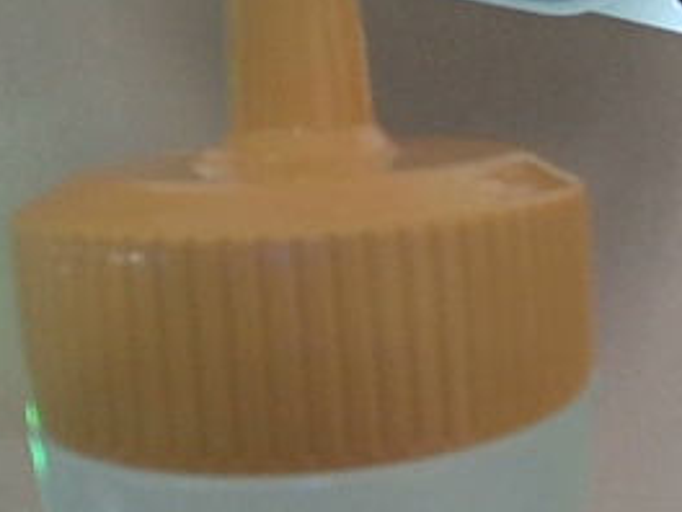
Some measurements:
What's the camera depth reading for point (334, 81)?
16.4cm.
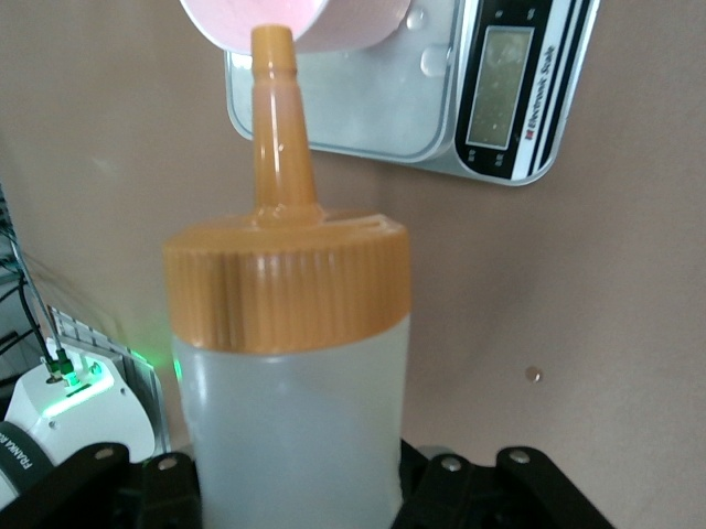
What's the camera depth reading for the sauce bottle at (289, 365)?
7.4cm.
